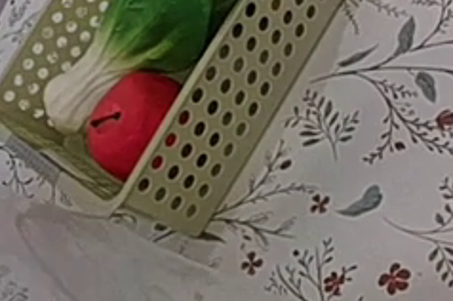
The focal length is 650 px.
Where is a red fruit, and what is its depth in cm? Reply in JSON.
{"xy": [134, 107], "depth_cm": 39.4}
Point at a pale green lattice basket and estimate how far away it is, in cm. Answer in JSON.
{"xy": [231, 98], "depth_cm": 38.3}
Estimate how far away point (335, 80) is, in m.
0.400
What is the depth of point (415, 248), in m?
0.330
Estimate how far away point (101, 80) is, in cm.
44.6
